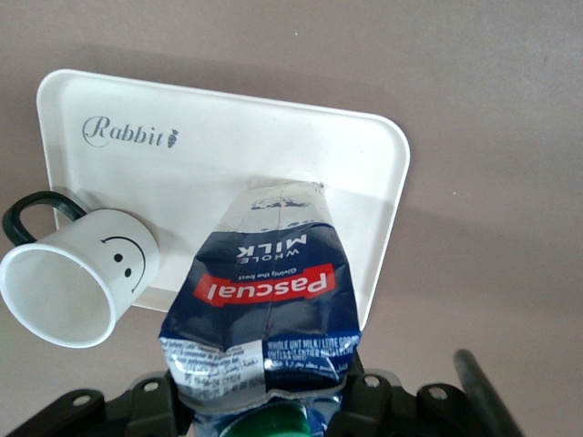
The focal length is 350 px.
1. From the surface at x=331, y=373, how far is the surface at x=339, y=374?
0.004 meters
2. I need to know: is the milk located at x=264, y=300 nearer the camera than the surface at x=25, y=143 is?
yep
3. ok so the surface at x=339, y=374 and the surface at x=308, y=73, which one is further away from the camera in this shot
the surface at x=308, y=73
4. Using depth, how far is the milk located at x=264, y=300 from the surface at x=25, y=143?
0.316 meters
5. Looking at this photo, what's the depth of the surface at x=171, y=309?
0.118 meters
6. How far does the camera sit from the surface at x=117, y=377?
0.427 meters
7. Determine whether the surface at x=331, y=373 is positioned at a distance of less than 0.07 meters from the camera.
nope
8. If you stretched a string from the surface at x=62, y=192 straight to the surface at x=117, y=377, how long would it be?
0.243 meters
